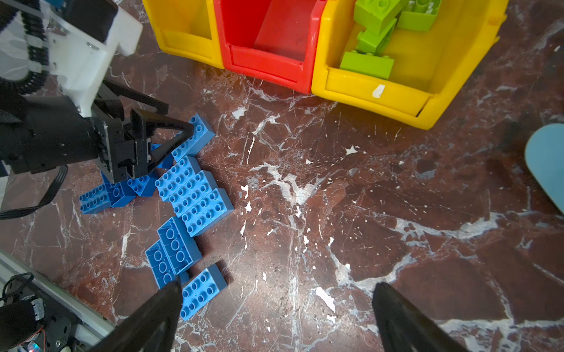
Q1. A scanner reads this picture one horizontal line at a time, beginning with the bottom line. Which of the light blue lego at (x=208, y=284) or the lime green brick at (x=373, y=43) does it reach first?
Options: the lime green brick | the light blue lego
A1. the light blue lego

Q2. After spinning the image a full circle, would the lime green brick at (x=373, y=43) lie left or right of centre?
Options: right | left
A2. right

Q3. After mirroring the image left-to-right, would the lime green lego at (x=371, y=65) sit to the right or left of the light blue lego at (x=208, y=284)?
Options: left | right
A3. left

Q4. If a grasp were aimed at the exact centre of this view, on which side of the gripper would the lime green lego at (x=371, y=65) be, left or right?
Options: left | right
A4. right

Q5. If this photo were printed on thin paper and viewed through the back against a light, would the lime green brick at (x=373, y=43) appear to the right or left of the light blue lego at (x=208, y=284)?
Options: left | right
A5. left

